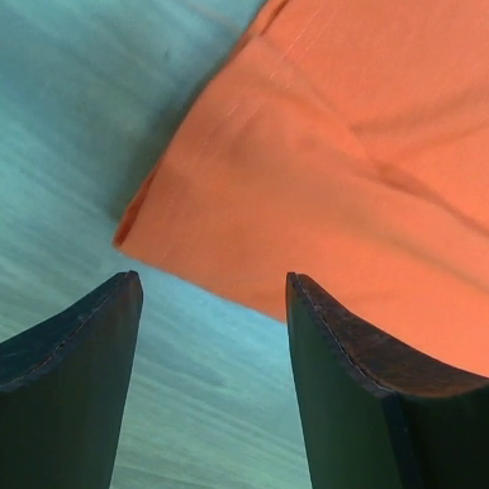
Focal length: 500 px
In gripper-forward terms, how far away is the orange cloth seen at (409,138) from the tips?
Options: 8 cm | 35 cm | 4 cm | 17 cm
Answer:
8 cm
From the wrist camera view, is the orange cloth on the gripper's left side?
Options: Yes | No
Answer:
No
